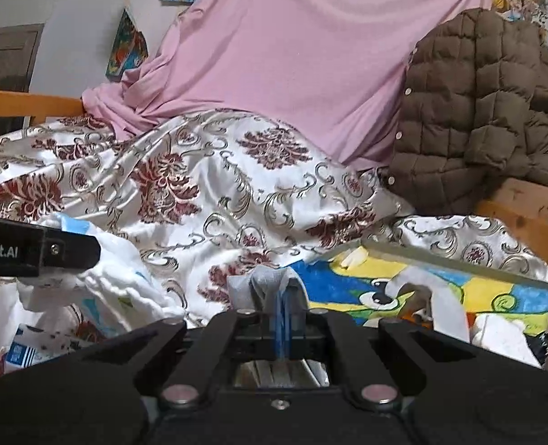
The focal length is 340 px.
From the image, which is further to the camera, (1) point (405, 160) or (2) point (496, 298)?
(1) point (405, 160)

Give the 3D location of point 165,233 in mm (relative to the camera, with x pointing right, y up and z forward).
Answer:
(-181, -18, 543)

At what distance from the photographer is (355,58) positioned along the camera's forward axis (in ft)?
3.507

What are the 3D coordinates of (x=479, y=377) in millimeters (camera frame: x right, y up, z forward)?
(42, -32, 54)

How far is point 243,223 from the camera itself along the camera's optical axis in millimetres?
655

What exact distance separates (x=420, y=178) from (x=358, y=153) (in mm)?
373

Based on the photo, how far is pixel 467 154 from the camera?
0.691 m

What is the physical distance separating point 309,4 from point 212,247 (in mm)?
1013

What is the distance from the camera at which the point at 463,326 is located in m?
0.268

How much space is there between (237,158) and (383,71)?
2.357ft

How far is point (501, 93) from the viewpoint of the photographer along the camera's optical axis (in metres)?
0.605

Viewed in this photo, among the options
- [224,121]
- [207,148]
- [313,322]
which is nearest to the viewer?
[313,322]

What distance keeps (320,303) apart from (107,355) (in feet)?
1.270

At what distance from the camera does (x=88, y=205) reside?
475mm

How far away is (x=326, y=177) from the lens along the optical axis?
0.734 m

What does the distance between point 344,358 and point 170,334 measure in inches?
1.79

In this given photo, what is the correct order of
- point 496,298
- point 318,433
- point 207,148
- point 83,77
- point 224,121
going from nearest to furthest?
point 318,433
point 496,298
point 207,148
point 224,121
point 83,77

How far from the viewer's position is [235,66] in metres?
1.062

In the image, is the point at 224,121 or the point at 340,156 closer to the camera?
the point at 224,121

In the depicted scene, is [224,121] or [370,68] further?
[370,68]

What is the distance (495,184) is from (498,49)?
0.350 metres

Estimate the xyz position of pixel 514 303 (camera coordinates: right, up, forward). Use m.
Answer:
(0.320, -0.110, 0.355)

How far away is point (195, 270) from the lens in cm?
45.7
